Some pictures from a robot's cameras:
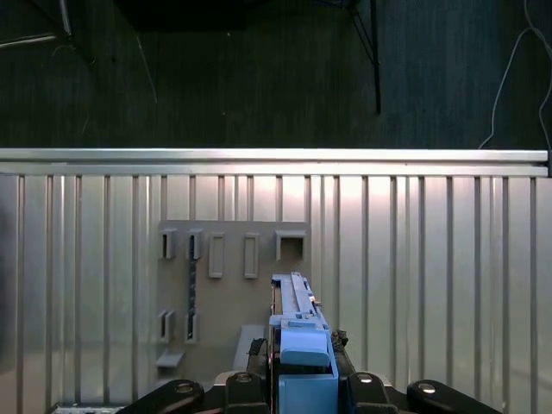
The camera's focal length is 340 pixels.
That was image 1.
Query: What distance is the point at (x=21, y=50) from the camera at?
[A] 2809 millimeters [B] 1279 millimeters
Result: B
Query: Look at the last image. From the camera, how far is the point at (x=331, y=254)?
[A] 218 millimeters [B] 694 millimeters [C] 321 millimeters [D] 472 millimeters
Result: D
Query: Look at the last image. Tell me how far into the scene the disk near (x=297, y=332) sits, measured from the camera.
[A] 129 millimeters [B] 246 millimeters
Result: A
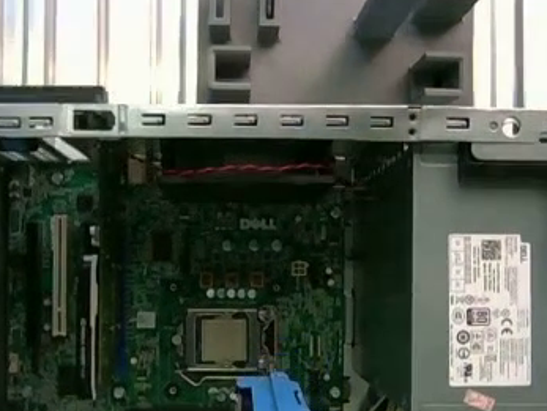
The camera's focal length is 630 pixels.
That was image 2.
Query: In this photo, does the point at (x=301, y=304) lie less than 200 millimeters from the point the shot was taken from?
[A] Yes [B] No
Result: B
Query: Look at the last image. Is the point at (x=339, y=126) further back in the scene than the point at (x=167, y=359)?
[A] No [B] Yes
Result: A
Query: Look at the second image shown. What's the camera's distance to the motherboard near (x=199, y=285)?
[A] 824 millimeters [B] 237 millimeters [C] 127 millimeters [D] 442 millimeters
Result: D
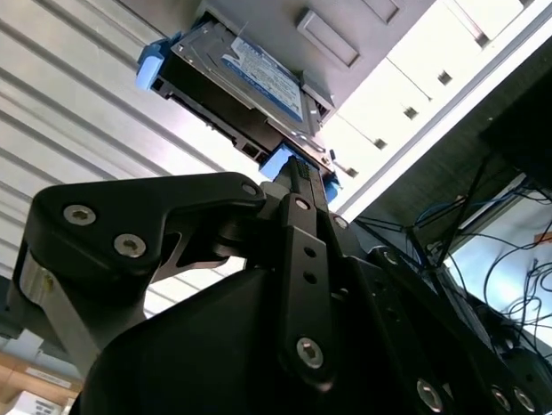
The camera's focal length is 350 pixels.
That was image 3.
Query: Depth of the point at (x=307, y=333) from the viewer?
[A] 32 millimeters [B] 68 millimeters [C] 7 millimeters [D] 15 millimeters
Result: B
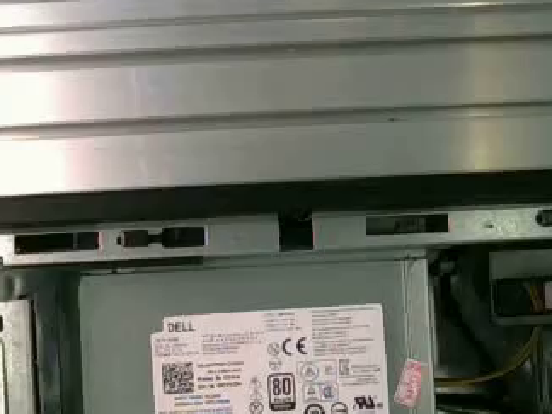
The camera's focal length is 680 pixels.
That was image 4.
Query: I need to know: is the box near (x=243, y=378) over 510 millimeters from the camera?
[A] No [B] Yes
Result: A
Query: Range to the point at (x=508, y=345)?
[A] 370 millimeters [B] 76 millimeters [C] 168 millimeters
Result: A
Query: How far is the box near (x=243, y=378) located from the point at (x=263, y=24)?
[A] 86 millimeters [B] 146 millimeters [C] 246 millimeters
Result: C
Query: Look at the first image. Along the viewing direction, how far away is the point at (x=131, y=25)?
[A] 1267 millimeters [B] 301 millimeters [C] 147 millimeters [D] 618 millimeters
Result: A
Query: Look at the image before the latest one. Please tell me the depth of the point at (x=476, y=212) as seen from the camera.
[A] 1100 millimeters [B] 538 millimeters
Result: A
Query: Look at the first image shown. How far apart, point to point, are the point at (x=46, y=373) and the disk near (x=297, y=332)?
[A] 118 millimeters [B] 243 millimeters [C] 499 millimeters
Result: C
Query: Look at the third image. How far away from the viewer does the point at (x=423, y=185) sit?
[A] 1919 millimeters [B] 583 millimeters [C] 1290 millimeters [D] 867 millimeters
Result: C
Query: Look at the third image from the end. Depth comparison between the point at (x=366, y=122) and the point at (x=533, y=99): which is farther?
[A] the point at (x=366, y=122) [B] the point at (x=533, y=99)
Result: B
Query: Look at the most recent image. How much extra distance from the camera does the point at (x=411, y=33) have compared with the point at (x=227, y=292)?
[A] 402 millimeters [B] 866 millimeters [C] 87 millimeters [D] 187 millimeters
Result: D
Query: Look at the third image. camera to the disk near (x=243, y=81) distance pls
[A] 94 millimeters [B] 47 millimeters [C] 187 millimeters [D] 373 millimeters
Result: C
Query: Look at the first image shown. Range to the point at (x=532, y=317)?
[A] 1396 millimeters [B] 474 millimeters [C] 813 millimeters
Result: B
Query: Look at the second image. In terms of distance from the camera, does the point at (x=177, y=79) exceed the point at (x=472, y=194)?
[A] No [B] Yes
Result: B
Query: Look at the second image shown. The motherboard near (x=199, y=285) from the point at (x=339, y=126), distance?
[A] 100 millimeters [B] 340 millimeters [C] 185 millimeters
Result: C
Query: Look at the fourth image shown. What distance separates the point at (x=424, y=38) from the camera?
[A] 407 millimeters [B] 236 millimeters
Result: A
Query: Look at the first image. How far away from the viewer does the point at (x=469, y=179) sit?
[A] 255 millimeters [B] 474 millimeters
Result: B
